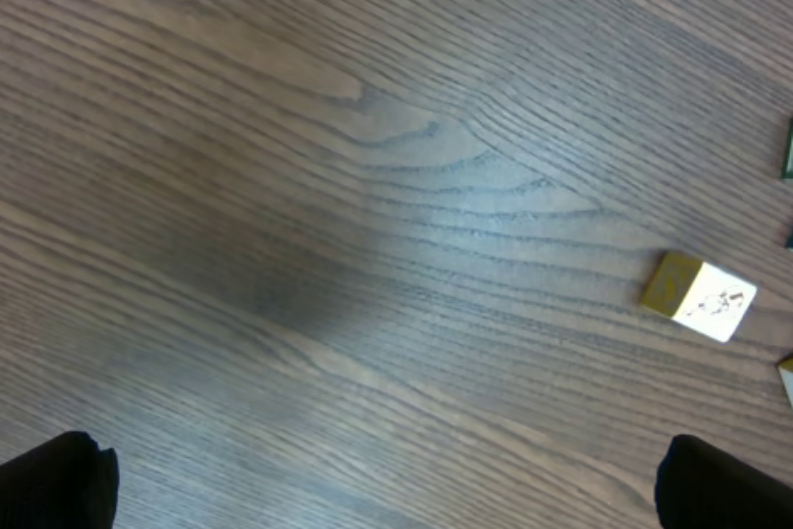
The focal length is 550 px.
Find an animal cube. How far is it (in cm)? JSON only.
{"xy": [696, 293], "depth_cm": 25.0}
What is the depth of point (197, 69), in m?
0.25
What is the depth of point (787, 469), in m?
0.31
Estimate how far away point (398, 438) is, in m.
0.29
